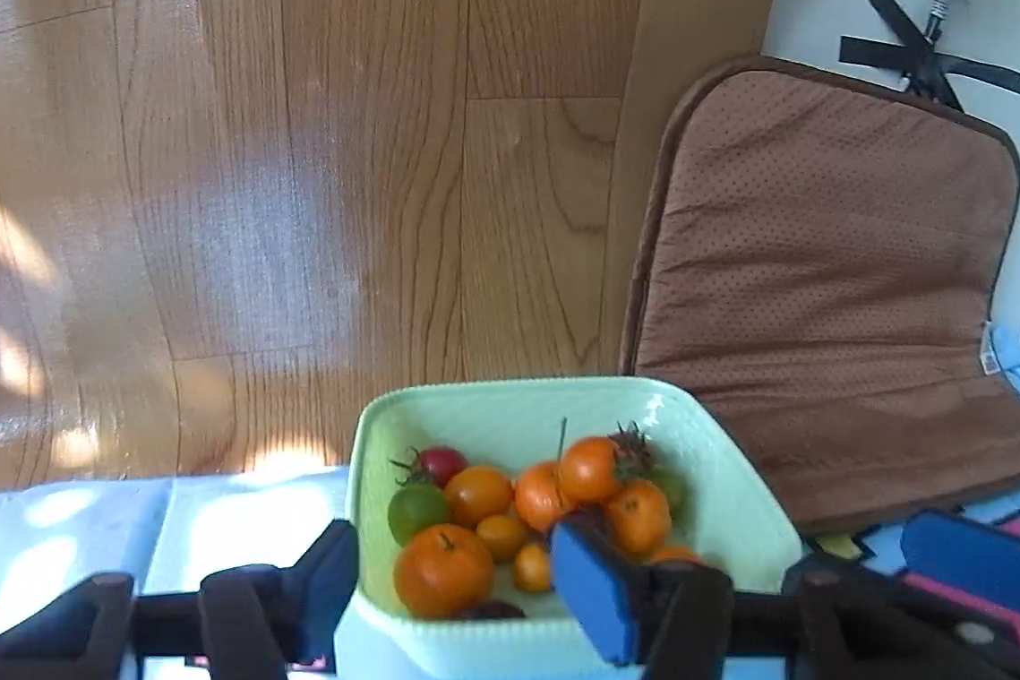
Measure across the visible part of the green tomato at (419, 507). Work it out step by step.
True size ≈ 2.8 cm
Opposite edges: (389, 523), (444, 495)
Apparent size = √((444 - 389)² + (523 - 495)²) = 62 px
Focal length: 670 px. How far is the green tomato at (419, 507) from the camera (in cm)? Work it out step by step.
Distance from the camera = focal length · true size / apparent size = 670 · 2.8 / 62 = 30.3 cm
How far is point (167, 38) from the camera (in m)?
0.275
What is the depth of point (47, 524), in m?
0.305
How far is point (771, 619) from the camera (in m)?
0.090
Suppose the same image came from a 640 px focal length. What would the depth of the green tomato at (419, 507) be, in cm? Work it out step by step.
Distance from the camera = focal length · true size / apparent size = 640 · 2.8 / 62 = 28.9 cm
